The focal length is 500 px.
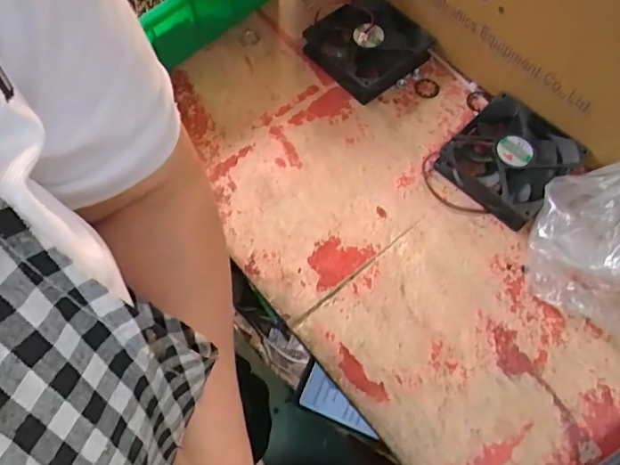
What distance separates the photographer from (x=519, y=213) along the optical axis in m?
0.398

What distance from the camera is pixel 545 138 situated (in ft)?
1.420

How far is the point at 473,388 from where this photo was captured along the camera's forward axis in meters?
0.363

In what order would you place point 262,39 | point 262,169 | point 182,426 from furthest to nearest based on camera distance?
point 262,39 > point 262,169 > point 182,426

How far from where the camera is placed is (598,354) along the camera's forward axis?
370 mm

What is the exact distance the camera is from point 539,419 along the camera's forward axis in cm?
35.3

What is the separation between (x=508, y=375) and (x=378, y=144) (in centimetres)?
22.2

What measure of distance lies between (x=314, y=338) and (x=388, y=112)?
226 millimetres

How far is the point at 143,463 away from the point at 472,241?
0.311 m

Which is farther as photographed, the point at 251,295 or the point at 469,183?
the point at 251,295

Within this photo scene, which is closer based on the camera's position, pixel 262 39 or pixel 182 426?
pixel 182 426

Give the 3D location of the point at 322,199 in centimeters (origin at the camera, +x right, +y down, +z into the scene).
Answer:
(1.1, -2.8, 43.3)

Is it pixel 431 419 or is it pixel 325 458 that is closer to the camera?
pixel 431 419

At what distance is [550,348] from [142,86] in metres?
0.335

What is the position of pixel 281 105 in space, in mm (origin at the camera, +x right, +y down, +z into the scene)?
(-27, -122, 480)

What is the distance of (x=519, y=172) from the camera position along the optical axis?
1.359ft

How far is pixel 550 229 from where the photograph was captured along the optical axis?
14.72 inches

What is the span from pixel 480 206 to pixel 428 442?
0.195 metres

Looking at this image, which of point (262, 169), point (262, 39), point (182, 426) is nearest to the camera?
point (182, 426)

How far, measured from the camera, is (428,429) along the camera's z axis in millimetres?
352

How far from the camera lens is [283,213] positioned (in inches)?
16.68

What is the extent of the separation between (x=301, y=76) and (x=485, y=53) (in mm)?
172

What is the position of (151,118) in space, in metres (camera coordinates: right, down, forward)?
(-0.070, -0.050, 0.222)
